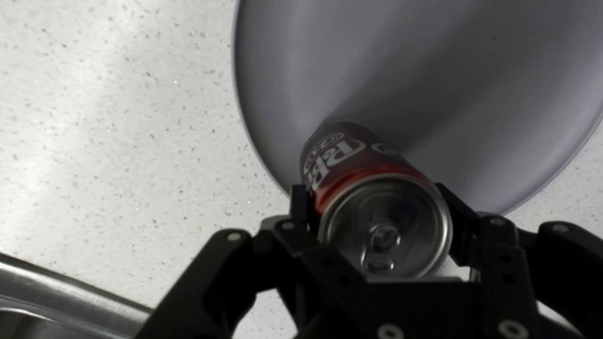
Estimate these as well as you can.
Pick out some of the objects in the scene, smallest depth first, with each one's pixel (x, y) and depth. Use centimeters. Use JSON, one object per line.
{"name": "gray plate", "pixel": [491, 100], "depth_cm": 24.6}
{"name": "stainless steel sink", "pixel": [36, 302], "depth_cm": 26.4}

